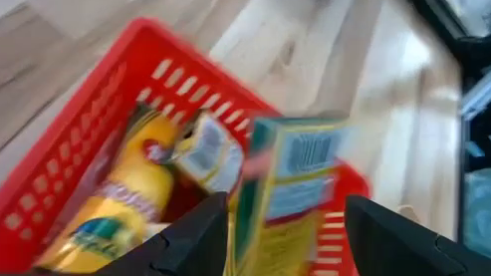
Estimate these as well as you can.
The fingertips would draw even with the red basket located at x=152, y=68 after a forward move of sixty-three millimetres.
Aiming the end effector at the red basket located at x=152, y=68 requires, in the camera image, a move up.
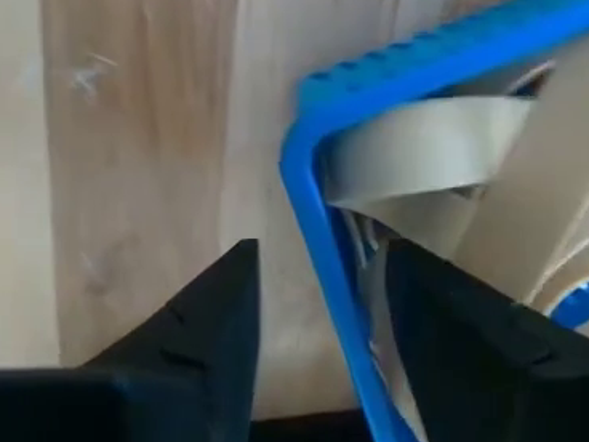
Aiming the end effector at the blue basket located at x=500, y=48 requires, in the camera image, a move up.
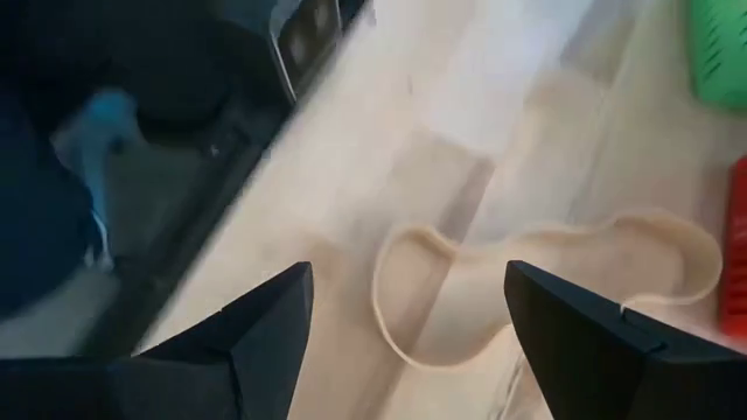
Aiming the end effector at the green basket located at x=706, y=41 requires, in the camera image, a move up.
